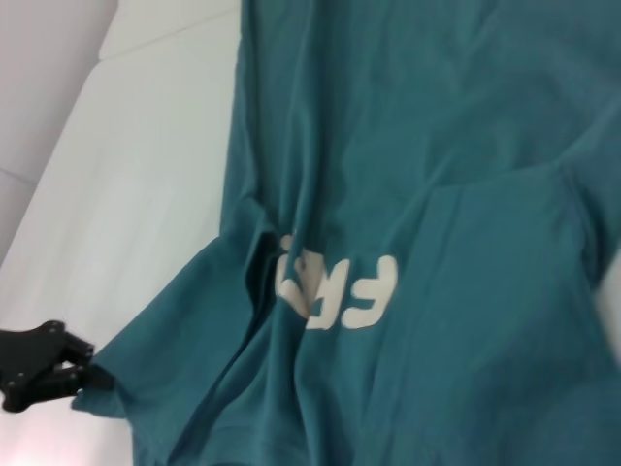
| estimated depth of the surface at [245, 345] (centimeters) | 42 |
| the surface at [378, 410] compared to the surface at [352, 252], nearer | surface at [378, 410] |
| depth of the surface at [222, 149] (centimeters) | 57 |
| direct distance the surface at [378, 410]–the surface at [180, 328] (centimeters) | 20 |
